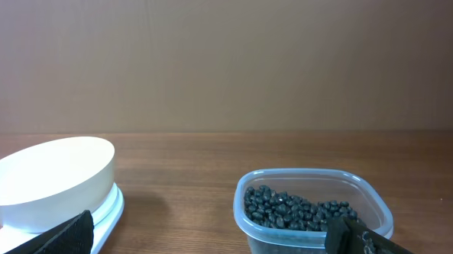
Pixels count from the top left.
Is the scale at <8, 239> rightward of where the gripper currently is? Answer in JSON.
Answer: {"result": false}
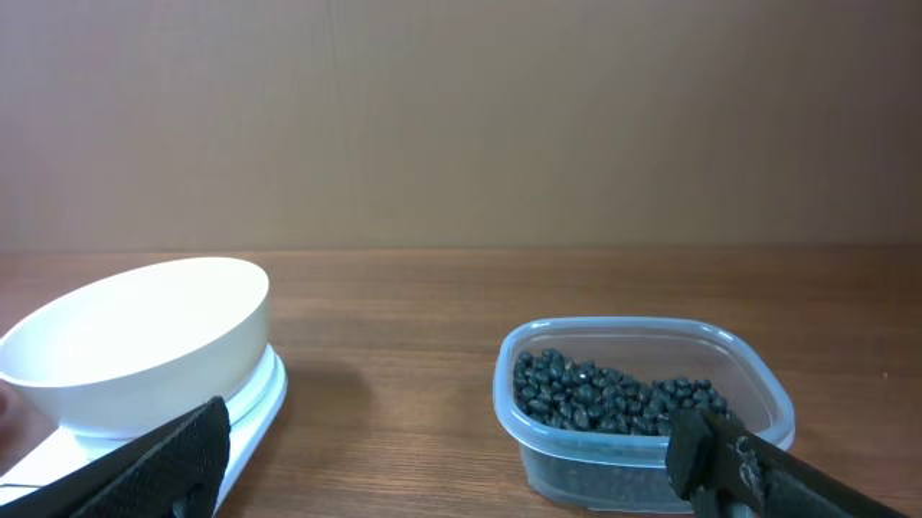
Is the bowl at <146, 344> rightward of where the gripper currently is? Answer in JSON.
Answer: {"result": false}
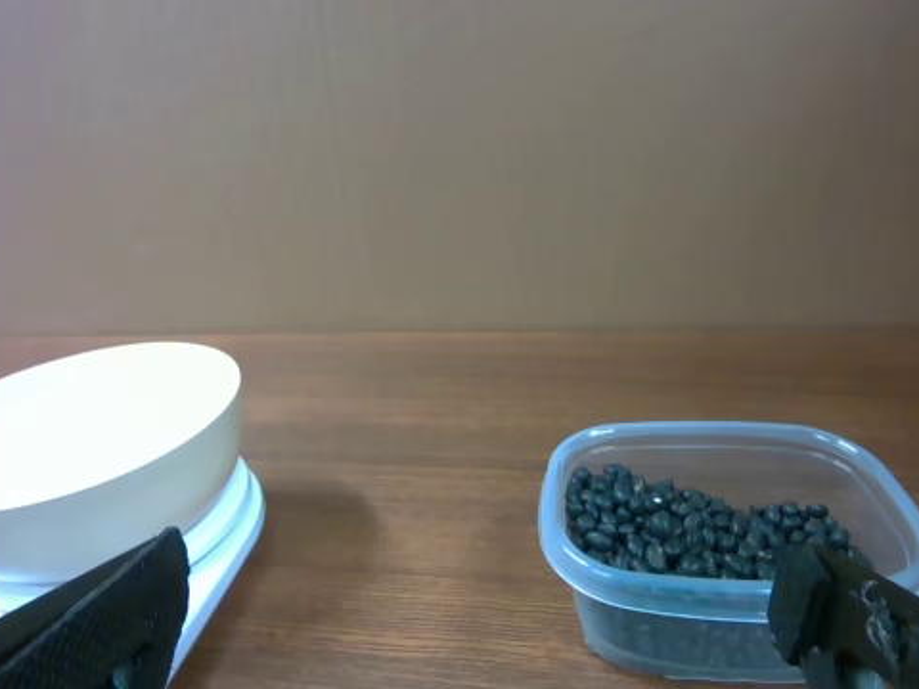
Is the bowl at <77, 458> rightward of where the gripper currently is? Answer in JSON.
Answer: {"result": false}
